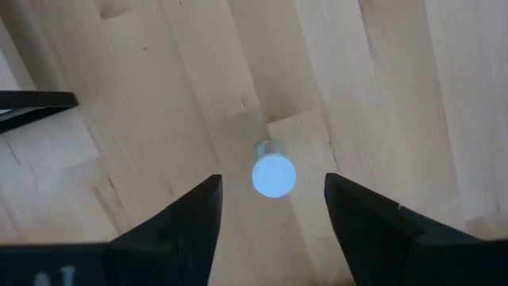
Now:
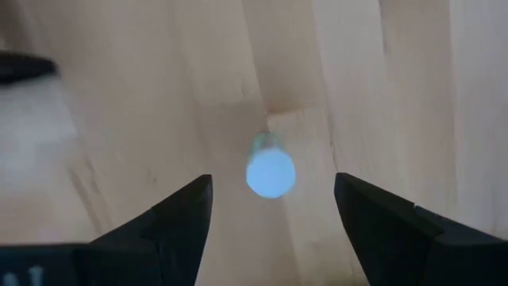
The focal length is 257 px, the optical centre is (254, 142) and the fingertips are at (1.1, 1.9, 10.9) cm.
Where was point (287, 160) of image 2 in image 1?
[288, 164]
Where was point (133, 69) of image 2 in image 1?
[144, 93]
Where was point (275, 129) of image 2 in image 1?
[275, 134]
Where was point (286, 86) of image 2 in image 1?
[282, 94]
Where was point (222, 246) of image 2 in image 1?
[236, 246]
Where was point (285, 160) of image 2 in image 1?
[285, 164]
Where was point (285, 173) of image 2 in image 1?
[286, 175]
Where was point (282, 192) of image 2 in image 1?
[285, 192]
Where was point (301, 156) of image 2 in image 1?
[302, 158]
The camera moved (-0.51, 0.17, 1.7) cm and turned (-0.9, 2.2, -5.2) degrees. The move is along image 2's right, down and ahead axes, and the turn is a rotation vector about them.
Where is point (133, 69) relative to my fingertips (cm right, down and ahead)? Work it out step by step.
Match in image 1: (144, 93)
Lens distortion: small
With the camera's turn undone = (144, 93) rotated by (0.9, -2.2, 5.2) degrees = (137, 77)
Parallax in y = 77 − 69 = 8 px, too small to triangulate
Depth by eye ≈ 18.3 cm
Right of the camera = (x − centre x) × depth ÷ focal length = (133 − 254) × 18.3 ÷ 257 = -8.6 cm
Down from the camera = (y − centre y) × depth ÷ focal length = (69 − 142) × 18.3 ÷ 257 = -5.2 cm
From the fingertips = (right, down, depth) − fingertips = (-8.6, -5.2, 18.3) − (1.1, 1.9, 10.9) = (-9.7, -7.1, 7.4) cm
Between the fingers? no
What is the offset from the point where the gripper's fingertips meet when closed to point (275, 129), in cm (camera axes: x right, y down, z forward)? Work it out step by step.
Match in image 1: (275, 134)
Lens distortion: small
With the camera's turn undone = (275, 134) rotated by (0.9, -2.2, 5.2) degrees = (266, 131)
Parallax in x = 266 − 275 = -9 px, too small to triangulate
Depth by eye ≈ 19.3 cm
Right of the camera = (x − centre x) × depth ÷ focal length = (275 − 254) × 19.3 ÷ 257 = 1.6 cm
Down from the camera = (y − centre y) × depth ÷ focal length = (129 − 142) × 19.3 ÷ 257 = -1.0 cm
From the fingertips = (right, down, depth) − fingertips = (1.6, -1.0, 19.3) − (1.1, 1.9, 10.9) = (0.5, -2.9, 8.4) cm
Between the fingers? no
